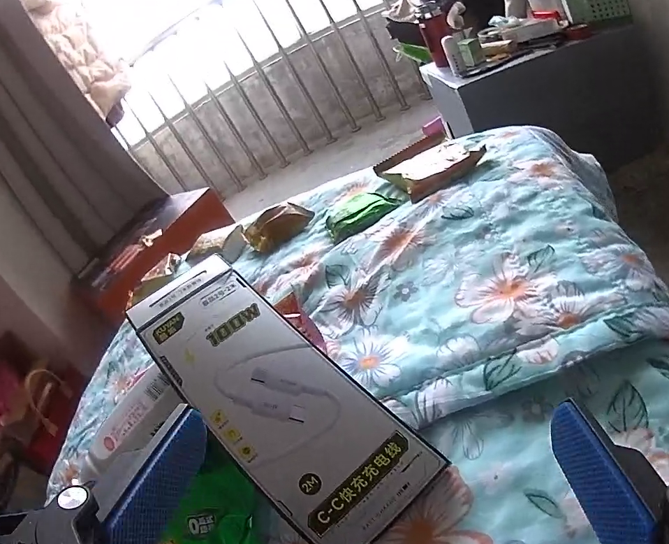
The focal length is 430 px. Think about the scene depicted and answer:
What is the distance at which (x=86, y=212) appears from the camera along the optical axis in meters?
1.386

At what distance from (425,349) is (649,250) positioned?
2.826 feet

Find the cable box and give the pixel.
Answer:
[281,421]

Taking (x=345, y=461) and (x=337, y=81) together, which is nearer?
(x=345, y=461)

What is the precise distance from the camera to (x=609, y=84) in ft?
2.983

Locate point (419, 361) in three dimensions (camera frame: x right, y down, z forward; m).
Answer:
(0.052, 0.055, 0.259)

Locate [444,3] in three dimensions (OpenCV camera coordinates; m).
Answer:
(0.344, -0.902, 1.204)

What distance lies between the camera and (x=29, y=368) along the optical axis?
4.017 feet

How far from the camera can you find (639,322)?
201 millimetres

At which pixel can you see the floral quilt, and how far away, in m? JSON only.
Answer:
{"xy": [519, 308], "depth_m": 0.245}

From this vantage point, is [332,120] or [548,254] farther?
[332,120]

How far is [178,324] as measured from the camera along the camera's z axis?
261 millimetres

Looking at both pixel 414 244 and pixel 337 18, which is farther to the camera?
pixel 337 18

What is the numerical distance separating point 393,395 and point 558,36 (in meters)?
1.097

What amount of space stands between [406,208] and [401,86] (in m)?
2.087

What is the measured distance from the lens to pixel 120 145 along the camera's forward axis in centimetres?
127.5

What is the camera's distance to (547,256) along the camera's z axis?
27.4 cm

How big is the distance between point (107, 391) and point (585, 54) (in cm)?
122.0

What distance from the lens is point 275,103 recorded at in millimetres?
2271
